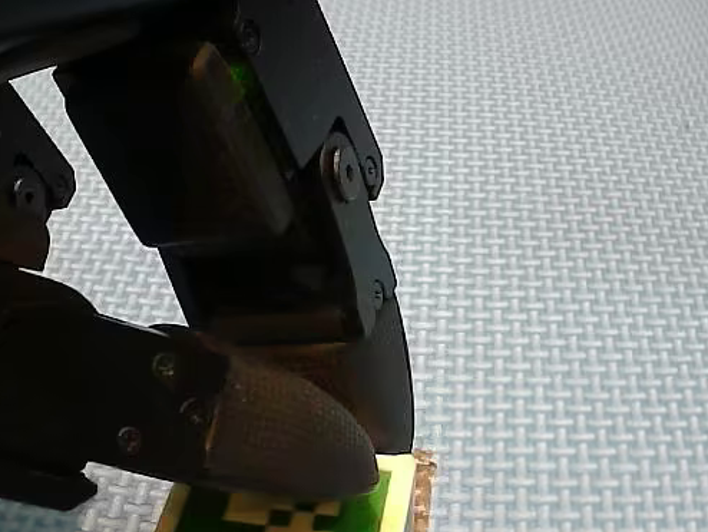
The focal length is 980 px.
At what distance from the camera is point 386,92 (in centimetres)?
34.3

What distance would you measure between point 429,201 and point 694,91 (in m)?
0.137

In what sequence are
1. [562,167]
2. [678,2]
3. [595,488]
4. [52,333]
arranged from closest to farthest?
[52,333], [595,488], [562,167], [678,2]

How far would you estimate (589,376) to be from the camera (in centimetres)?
22.7

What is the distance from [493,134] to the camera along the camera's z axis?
0.318 meters

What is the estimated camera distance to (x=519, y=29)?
1.278 ft

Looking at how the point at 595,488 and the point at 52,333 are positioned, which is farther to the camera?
the point at 595,488

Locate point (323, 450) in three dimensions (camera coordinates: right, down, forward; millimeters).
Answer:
(-4, 24, 124)

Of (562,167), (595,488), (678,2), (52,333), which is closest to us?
(52,333)

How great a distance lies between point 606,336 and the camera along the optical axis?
23.7cm

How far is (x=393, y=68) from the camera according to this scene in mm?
360

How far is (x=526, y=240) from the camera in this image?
10.60 inches

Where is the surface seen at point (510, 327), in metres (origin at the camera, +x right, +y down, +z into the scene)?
(0.039, 0.015, 0.240)

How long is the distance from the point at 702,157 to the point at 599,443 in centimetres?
14.0

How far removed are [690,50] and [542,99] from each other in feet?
0.302

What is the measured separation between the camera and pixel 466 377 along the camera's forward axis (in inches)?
8.92

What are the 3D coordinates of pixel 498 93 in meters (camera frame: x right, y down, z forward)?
(0.053, -0.062, 0.342)

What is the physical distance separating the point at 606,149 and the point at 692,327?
8.9cm

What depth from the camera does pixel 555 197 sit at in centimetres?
28.7

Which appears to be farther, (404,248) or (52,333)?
(404,248)
